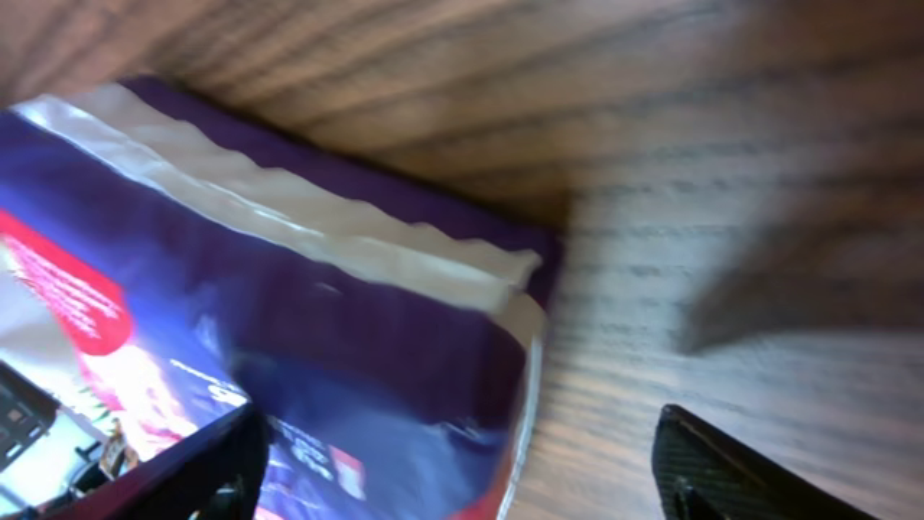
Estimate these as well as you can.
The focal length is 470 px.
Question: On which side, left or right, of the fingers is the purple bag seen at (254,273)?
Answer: left

